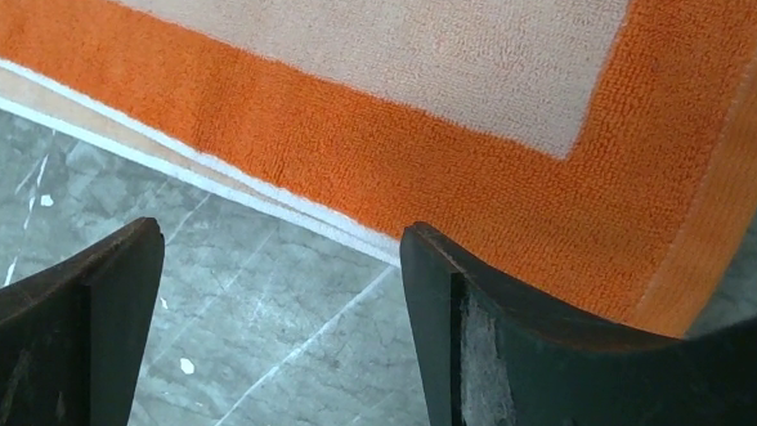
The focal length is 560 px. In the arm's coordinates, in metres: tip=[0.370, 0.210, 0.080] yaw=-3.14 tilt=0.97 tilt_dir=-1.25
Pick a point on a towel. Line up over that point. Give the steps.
Towel: pixel (491, 46)
Where the gripper would land: (362, 219)
Offset right in the picture ≈ 0.046 m
Offset up in the picture ≈ 0.061 m
Picture right, in the arm's axes = (cos(yaw), sin(yaw)) = (cos(-3.14), sin(-3.14)) = (-1.000, -0.002)
Picture up, in the arm's axes = (-sin(yaw), cos(yaw)) = (0.002, -1.000)
Move = offset right * picture right + offset up * picture up = 0.046 * (-1.000, -0.002) + 0.061 * (0.002, -1.000) = (-0.046, -0.061) m
Goal = tip + move = (0.370, 0.210) + (-0.046, -0.061) = (0.324, 0.149) m
Length of the move = sqrt((-0.046)^2 + (-0.061)^2) = 0.076 m
Lined up before the move (within 0.02 m)? 0.076 >= 0.02, so no
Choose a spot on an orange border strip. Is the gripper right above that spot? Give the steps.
Orange border strip: pixel (574, 220)
Where the gripper would land: (362, 219)
Offset right in the picture ≈ 0.072 m
Offset up in the picture ≈ 0.002 m
Picture right, in the arm's axes = (cos(yaw), sin(yaw)) = (cos(-3.14), sin(-3.14)) = (-1.000, -0.002)
Picture up, in the arm's axes = (-sin(yaw), cos(yaw)) = (0.002, -1.000)
Move = offset right * picture right + offset up * picture up = 0.072 * (-1.000, -0.002) + 0.002 * (0.002, -1.000) = (-0.072, -0.002) m
Goal = tip + move = (0.370, 0.210) + (-0.072, -0.002) = (0.298, 0.208) m
Length of the move = sqrt((-0.072)^2 + (-0.002)^2) = 0.072 m
Lined up (within 0.02 m)? 0.072 >= 0.02, so no
